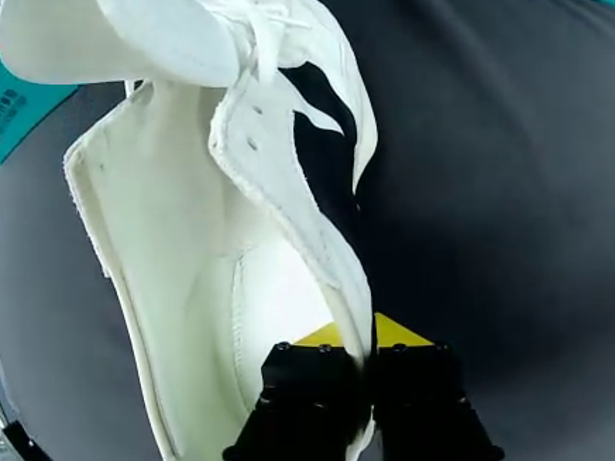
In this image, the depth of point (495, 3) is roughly 16.0 centimeters.
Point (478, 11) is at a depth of 16.4 centimeters.
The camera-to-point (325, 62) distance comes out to 12.1 centimeters.
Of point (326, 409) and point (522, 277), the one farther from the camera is point (522, 277).
